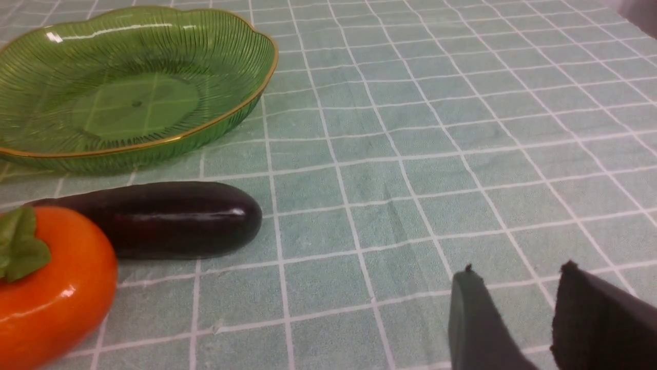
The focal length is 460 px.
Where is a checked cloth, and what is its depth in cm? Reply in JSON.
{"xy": [389, 154], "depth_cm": 36.0}
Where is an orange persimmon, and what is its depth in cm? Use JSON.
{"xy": [56, 287], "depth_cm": 20.6}
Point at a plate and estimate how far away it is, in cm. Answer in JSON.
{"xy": [154, 154], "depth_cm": 32.2}
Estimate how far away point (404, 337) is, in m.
0.243
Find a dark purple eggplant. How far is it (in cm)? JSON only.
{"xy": [169, 218], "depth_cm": 26.0}
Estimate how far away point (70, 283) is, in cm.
21.0
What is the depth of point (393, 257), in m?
0.283
